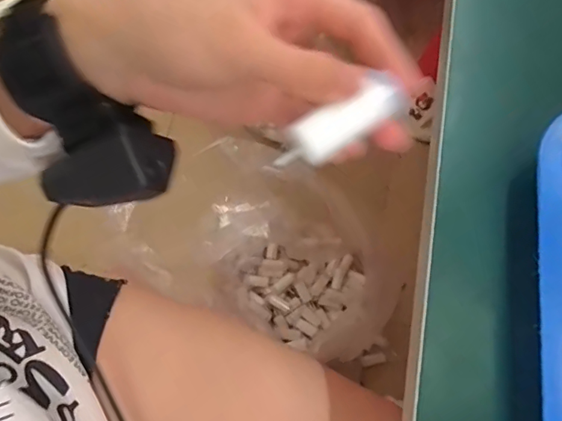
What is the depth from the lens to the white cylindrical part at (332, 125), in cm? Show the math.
Edges: (273, 165), (399, 84)
True span across the view ≈ 6.4 cm
Span in pixels = sqrt((399 - 273)^2 + (165 - 84)^2) = 150 px
Focal length ≈ 480 px
Depth = focal length * true span / span in pixels = 480 * 6.4 / 150 = 20.5 cm
